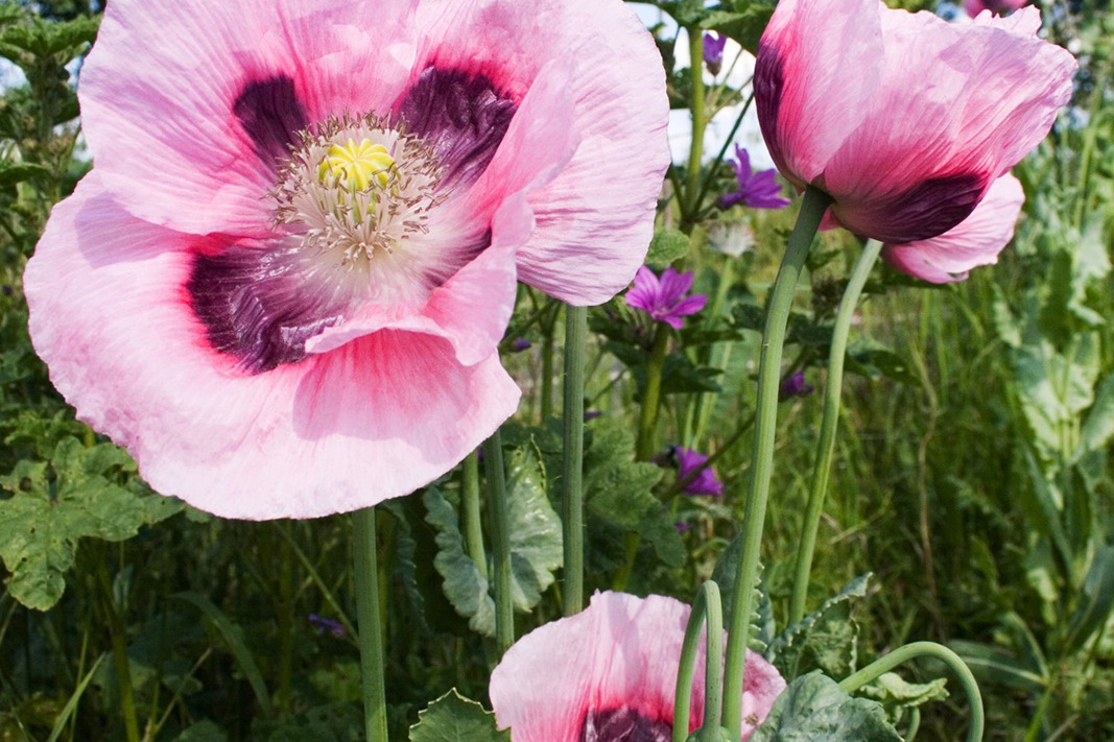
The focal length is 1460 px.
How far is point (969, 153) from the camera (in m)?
0.261
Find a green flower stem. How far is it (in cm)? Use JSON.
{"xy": [766, 448], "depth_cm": 25.0}
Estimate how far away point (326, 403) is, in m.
0.231
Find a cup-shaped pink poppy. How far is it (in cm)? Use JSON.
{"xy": [327, 201], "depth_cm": 26.1}
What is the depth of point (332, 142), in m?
0.265
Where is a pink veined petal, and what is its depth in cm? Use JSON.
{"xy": [228, 407], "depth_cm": 23.1}
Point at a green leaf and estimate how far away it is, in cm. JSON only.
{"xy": [55, 517], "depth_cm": 36.2}
